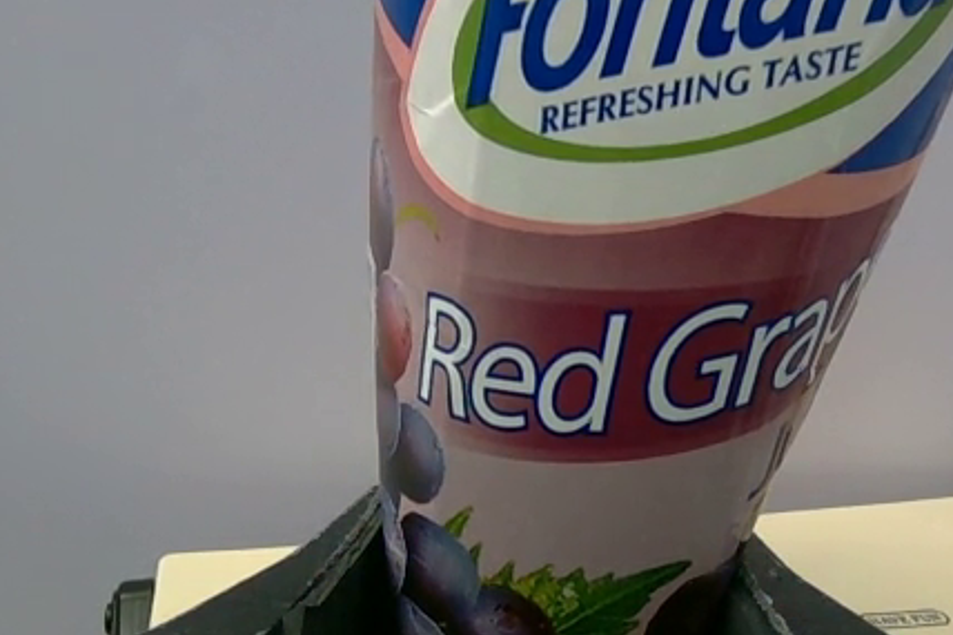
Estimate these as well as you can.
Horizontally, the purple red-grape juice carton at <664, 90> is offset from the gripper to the right.
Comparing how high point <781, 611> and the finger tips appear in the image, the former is lower.
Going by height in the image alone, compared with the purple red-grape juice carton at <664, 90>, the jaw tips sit lower.
